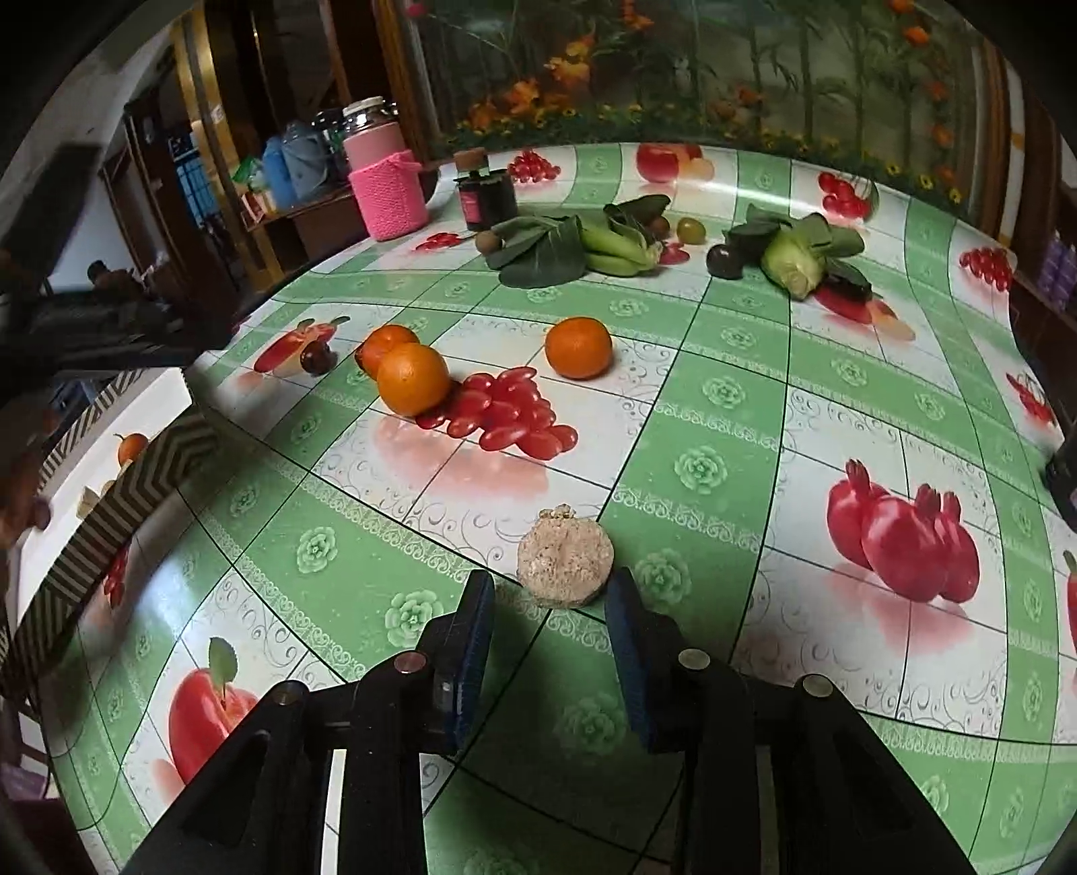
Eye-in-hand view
Query: Is the tangerine at <577, 344> nearer the camera than the tan crumbly puck at <566, 554>, or is it the reverse? Tell me briefly.
Result: The tan crumbly puck is closer.
Query: Estimate the real-world distance between the tangerine at <577, 344> and the tan crumbly puck at <566, 554>. Tell me briefly.
Result: approx 101 millimetres
Query: For the tangerine at <577, 344>, is its width over 20 millimetres? True or false?
Result: True
Query: What gripper opening do I need for the tan crumbly puck at <566, 554>? Tell me briefly.
Result: Probably around 27 millimetres.
